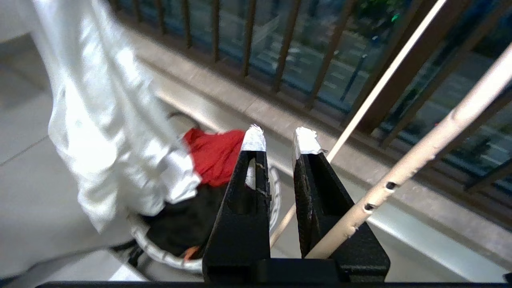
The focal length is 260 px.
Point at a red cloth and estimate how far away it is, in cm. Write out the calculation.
Pixel: (214, 148)
Opposite edges: (212, 186), (214, 134)
Span in the image = sqrt((214 - 212)**2 + (186 - 134)**2) = 52 px
Physical span ~ 14.4 cm
Distance from the camera = focal length * physical span / span in the image = 260 * 14.4 / 52 = 72.0 cm
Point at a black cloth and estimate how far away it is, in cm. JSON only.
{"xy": [182, 224], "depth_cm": 63.6}
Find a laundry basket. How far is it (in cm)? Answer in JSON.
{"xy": [162, 256], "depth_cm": 55.3}
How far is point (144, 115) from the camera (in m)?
0.42
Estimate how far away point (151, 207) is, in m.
0.55
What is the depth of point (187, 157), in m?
0.60
